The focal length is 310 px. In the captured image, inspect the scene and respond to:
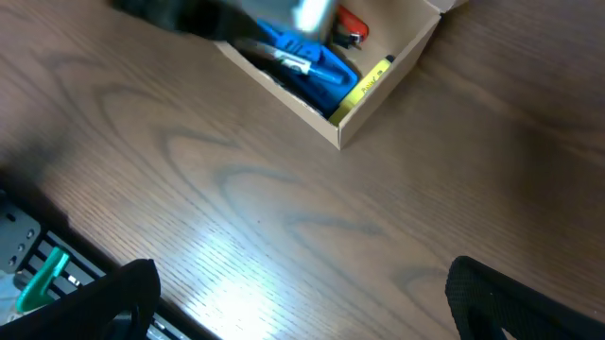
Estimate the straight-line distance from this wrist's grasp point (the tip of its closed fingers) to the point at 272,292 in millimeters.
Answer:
274

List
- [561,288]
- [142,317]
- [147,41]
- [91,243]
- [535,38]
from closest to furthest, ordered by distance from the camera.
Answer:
[142,317] < [561,288] < [535,38] < [91,243] < [147,41]

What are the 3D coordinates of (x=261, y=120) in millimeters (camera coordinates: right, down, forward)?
(-47, -59, 374)

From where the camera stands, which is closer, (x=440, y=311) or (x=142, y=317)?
(x=142, y=317)

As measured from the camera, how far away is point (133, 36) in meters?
0.412

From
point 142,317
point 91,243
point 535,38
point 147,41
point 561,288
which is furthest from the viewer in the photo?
point 147,41

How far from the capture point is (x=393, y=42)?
35.1cm

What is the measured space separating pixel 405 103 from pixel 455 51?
8.5 centimetres

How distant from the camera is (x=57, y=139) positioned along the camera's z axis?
407 millimetres

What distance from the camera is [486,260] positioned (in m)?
0.323

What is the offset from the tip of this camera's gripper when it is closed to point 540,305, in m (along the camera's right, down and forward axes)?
(0.052, -0.005, -0.030)

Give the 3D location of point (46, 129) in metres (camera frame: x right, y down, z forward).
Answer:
(-0.342, -0.052, 0.410)

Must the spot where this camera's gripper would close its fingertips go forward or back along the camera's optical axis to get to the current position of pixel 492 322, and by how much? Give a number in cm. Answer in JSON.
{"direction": "back", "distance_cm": 2.1}

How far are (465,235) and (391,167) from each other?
106 mm

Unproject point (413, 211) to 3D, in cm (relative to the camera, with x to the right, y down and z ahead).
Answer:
(12.6, 4.7, 33.9)

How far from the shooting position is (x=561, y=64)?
33.9 cm

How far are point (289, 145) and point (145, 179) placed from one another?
18.7 centimetres

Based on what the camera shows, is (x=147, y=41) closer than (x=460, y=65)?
No

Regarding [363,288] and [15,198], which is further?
[15,198]

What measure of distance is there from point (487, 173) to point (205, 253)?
33.2cm

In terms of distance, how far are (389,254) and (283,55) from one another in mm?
252

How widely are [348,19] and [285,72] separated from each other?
0.095m

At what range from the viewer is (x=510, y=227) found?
1.063 ft

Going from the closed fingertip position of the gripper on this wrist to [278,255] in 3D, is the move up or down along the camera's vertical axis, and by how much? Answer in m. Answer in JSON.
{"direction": "down", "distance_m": 0.064}

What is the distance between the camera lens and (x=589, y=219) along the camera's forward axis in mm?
316

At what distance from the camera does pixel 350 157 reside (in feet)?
1.164

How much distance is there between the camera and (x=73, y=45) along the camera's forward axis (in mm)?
422
